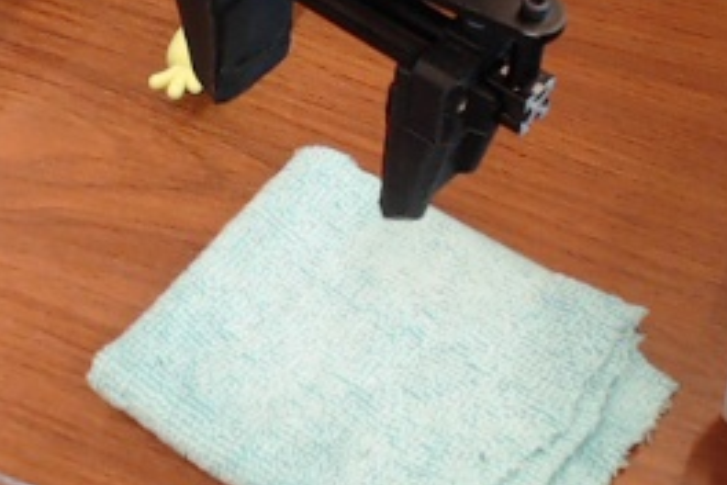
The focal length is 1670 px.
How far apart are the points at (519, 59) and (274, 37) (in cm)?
8.6
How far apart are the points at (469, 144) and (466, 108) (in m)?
0.04
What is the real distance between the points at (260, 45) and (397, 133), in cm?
6.0
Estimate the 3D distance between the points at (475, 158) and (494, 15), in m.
0.06
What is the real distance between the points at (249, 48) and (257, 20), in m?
0.007
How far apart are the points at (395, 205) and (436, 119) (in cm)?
3.5
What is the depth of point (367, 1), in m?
0.35
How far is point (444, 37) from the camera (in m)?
0.34
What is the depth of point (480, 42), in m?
0.33
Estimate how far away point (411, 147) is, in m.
0.35
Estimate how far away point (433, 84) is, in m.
0.33
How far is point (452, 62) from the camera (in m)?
0.33
